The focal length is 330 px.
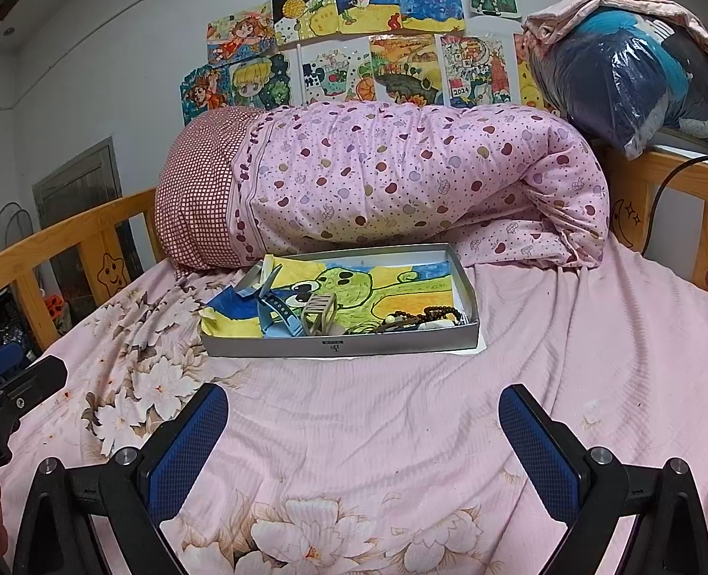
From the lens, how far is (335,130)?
0.590m

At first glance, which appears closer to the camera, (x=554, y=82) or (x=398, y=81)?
(x=554, y=82)

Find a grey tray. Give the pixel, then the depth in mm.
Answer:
[340,346], 363 mm

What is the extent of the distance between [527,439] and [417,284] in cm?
42.4

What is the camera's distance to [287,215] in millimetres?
543

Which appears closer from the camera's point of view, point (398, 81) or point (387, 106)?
point (387, 106)

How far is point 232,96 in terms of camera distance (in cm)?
110.2

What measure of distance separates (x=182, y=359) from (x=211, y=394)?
362 mm

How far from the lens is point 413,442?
245 mm

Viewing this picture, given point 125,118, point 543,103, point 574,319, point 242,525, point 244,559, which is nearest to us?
point 244,559

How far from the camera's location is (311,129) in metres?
0.601

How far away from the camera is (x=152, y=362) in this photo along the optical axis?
0.391m

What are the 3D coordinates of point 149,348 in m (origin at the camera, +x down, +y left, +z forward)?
(0.091, 0.312, 0.418)

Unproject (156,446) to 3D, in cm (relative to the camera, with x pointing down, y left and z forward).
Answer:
(4.2, 5.4, 6.8)

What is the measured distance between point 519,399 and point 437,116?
0.594 metres

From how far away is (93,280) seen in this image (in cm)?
52.6

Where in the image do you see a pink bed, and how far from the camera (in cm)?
(608, 401), 21.1 cm

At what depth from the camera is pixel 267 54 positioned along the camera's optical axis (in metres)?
1.022

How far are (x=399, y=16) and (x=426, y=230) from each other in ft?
3.357
